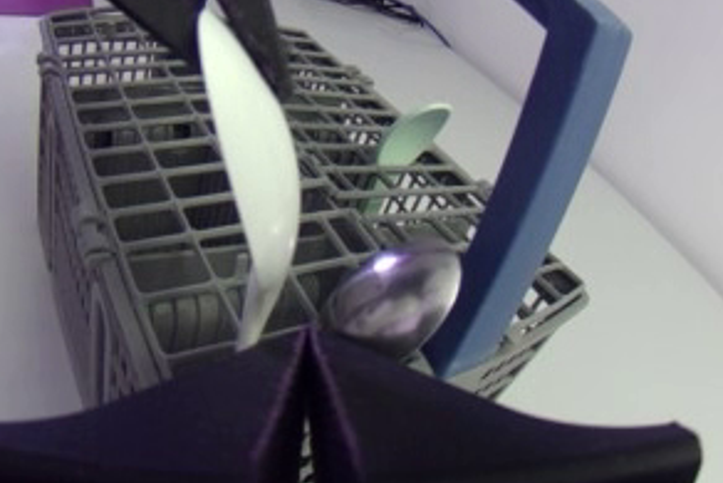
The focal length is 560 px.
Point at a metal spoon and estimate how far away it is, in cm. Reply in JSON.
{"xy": [399, 300], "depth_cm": 11.1}
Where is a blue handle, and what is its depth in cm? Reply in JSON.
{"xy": [560, 102], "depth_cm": 9.8}
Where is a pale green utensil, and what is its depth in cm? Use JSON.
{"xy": [412, 137], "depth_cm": 19.6}
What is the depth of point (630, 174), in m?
0.602
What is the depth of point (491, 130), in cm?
63.4
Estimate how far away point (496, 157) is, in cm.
57.0
